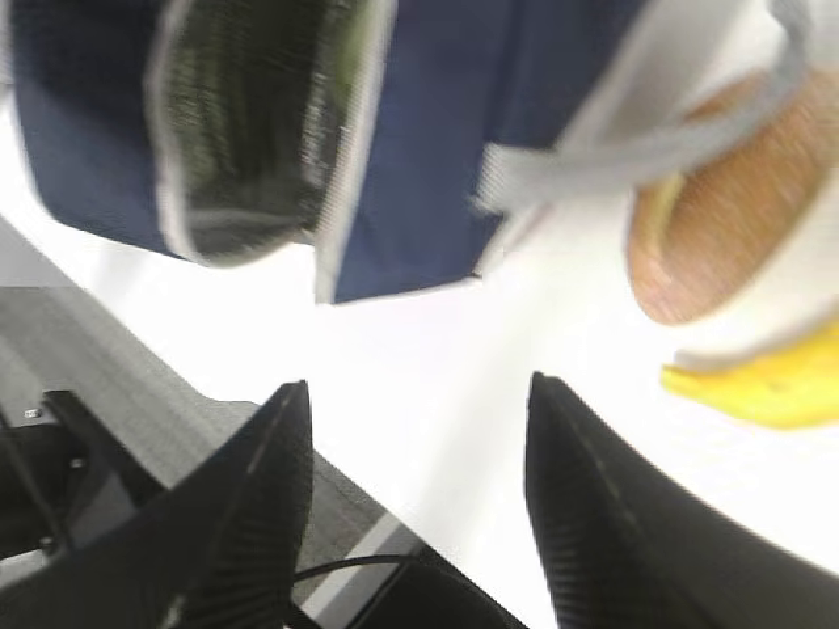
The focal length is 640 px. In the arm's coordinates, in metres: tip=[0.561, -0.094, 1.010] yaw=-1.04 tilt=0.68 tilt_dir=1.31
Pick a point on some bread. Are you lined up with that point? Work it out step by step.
Bread: at (709, 226)
Going straight down, the gripper lands at: (638, 352)
Gap right in the picture ≈ 0.039 m
Gap up in the picture ≈ 0.053 m
Picture right, in the arm's axes = (cos(yaw), sin(yaw)) = (cos(-1.04), sin(-1.04)) = (0.506, -0.862)
Picture up, in the arm's axes = (-sin(yaw), cos(yaw)) = (0.862, 0.506)
Move = gap right · picture right + gap up · picture up = 0.039 · (0.506, -0.862) + 0.053 · (0.862, 0.506) = (0.065, -0.007) m
Target = tip + move = (0.561, -0.094) + (0.065, -0.007) = (0.626, -0.101) m
Distance to move = √(0.065² + (-0.007)²) = 0.065 m
Lined up (within 0.02 m)? 0.065 ≥ 0.02, so no
